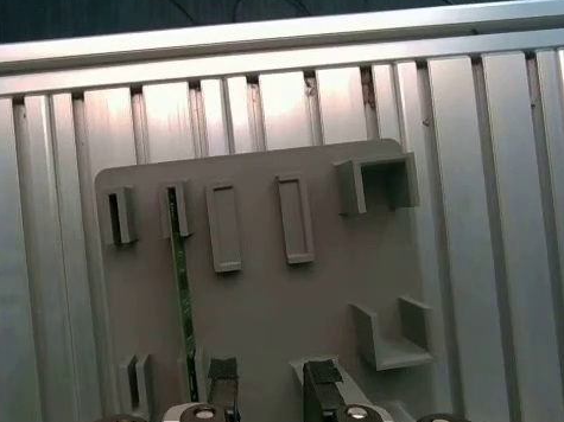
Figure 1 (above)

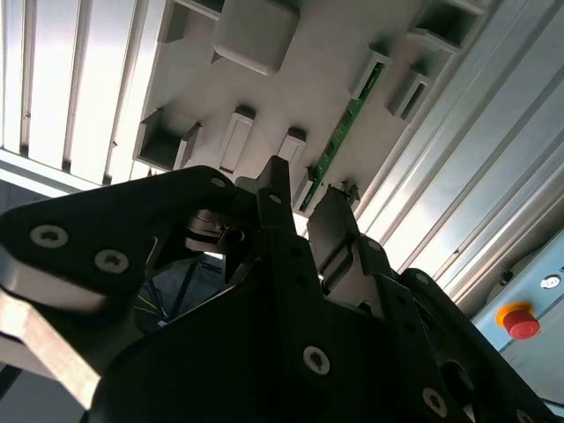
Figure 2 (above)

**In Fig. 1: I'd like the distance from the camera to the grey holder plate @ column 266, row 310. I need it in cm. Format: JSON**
{"answer_cm": 31.3}

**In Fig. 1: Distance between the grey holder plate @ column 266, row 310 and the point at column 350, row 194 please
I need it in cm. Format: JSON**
{"answer_cm": 9.5}

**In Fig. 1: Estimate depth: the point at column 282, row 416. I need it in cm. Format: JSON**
{"answer_cm": 31.5}

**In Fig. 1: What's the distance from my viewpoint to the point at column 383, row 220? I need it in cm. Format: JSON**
{"answer_cm": 32.4}

